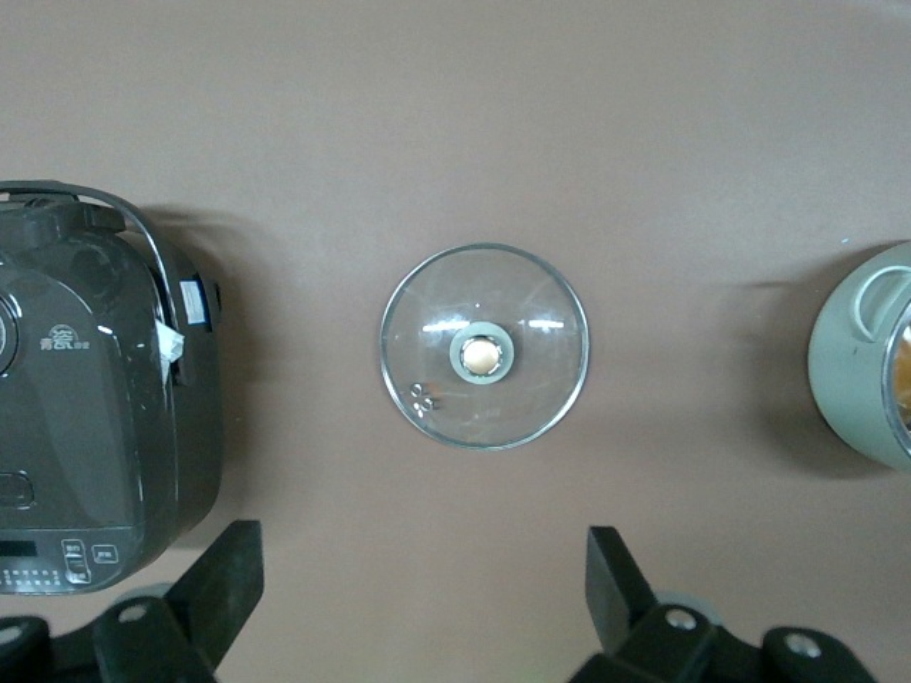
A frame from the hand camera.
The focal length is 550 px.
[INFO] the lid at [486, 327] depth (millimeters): 594
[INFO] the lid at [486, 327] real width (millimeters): 239
